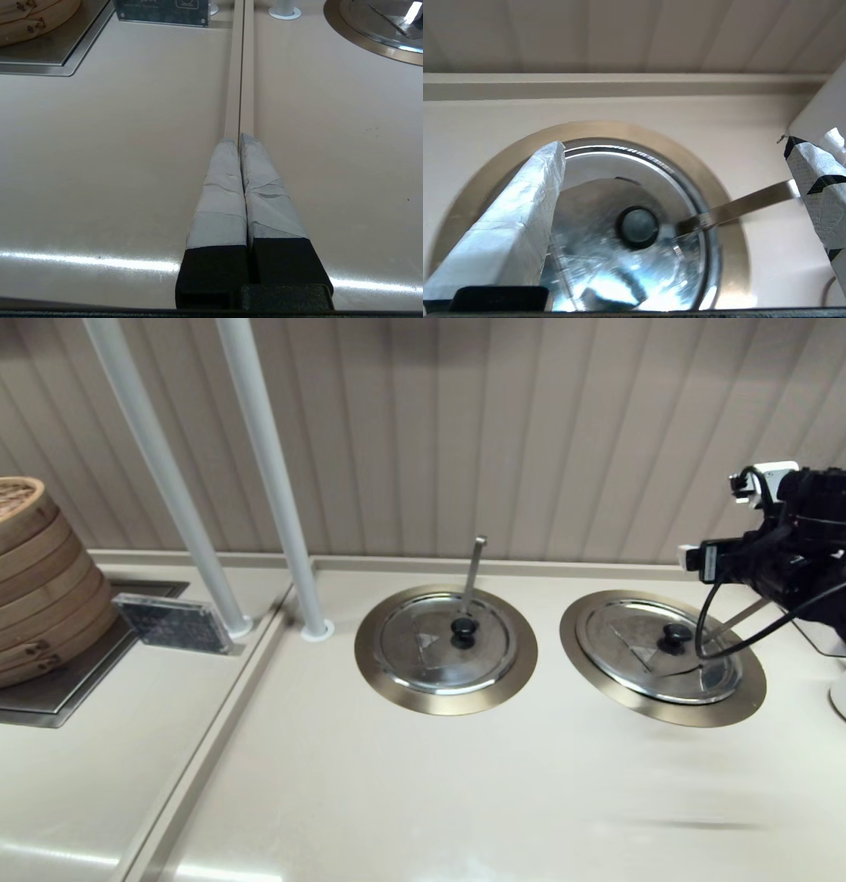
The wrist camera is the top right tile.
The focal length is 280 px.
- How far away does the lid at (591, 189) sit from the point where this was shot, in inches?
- 11.9 in
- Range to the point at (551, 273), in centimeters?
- 26.1 cm
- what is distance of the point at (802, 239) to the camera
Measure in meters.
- 0.309 m
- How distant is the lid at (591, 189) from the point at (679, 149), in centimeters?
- 11.6 cm
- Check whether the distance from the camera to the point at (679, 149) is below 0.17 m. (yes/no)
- no
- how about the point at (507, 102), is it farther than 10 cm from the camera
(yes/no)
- yes
